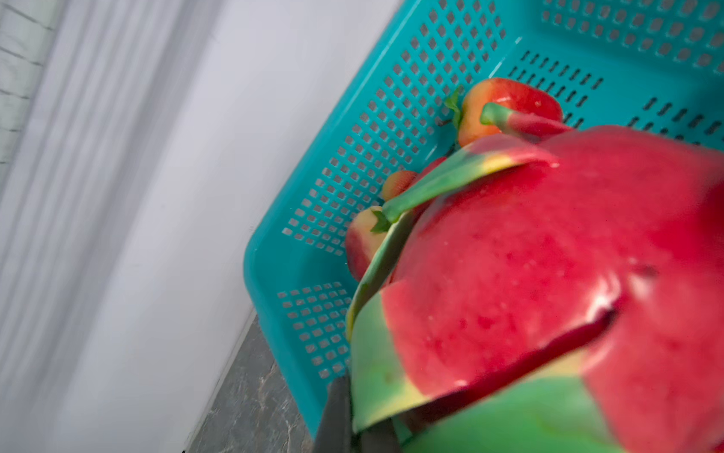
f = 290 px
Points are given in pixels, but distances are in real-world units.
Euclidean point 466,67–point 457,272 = 0.246m
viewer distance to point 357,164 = 0.262m
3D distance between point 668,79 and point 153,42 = 0.383m
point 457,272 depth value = 0.073m
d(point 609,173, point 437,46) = 0.210m
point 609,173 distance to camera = 0.068m
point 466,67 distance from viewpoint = 0.262m
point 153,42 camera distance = 0.227m
